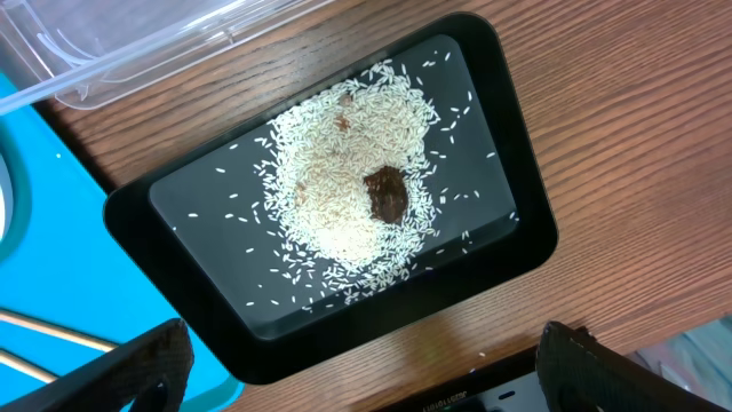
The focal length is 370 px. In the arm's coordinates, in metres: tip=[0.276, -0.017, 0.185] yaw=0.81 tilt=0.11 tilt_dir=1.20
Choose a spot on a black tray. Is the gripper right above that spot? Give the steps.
Black tray: pixel (268, 349)
Going straight down, the gripper lands at: (338, 154)
Offset right in the picture ≈ -0.066 m
Offset up in the picture ≈ -0.172 m
Picture right, in the arm's axes = (cos(yaw), sin(yaw)) = (cos(0.81), sin(0.81)) = (0.689, 0.724)
Picture up, in the arm's axes = (-sin(yaw), cos(yaw)) = (-0.724, 0.689)
Move = offset right × picture right + offset up × picture up = -0.066 × (0.689, 0.724) + (-0.172) × (-0.724, 0.689) = (0.079, -0.166) m
Target = tip + move = (0.276, -0.017) + (0.079, -0.166) = (0.355, -0.183) m
Distance to move = √(0.079² + (-0.166)²) = 0.184 m
Lined up (within 0.02 m)? 0.184 ≥ 0.02, so no
